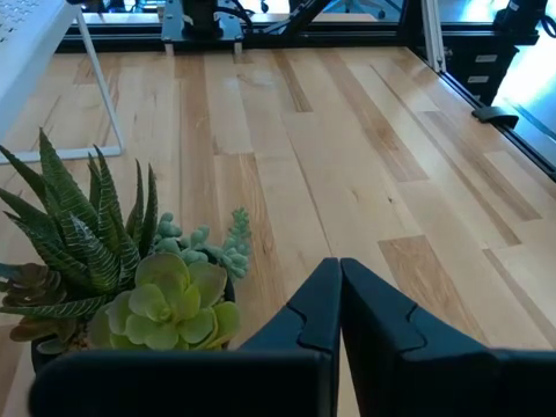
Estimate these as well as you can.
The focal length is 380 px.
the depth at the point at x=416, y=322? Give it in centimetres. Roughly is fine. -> 6 cm
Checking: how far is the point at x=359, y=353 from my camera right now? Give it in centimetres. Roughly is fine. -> 8 cm
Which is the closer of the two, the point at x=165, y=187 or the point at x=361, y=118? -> The point at x=165, y=187
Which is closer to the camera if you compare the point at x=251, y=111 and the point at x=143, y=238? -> The point at x=143, y=238
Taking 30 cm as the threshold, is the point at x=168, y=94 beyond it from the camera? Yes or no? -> Yes
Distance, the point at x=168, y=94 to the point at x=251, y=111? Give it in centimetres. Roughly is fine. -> 13 cm
